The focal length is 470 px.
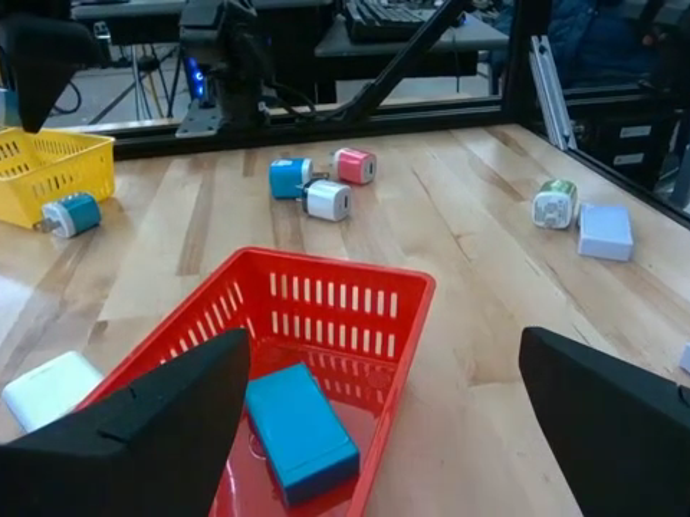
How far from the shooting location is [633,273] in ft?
1.069

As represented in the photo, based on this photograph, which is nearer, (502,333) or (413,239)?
(502,333)

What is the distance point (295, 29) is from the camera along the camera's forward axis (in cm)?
83.1

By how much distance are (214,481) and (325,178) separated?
1.313ft

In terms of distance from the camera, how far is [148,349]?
0.654 feet

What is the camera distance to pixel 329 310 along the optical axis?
0.258 metres

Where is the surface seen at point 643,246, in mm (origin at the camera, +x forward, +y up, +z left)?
(354, 9, -229)

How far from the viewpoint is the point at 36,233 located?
1.360 feet

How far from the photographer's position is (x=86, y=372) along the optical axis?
22.9cm

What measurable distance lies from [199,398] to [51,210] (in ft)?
1.298

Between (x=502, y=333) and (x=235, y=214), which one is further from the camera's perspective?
(x=235, y=214)

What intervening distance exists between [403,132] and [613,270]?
34.2cm

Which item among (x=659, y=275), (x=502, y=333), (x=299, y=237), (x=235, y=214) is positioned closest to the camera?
(x=502, y=333)

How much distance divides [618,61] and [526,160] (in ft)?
2.722

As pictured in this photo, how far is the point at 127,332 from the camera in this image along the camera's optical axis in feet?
0.970

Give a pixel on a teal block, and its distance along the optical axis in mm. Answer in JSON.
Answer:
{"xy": [301, 430], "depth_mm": 205}

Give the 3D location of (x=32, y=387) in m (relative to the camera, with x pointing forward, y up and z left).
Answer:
(0.222, -0.062, 0.151)

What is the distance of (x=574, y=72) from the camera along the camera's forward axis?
1.187 metres
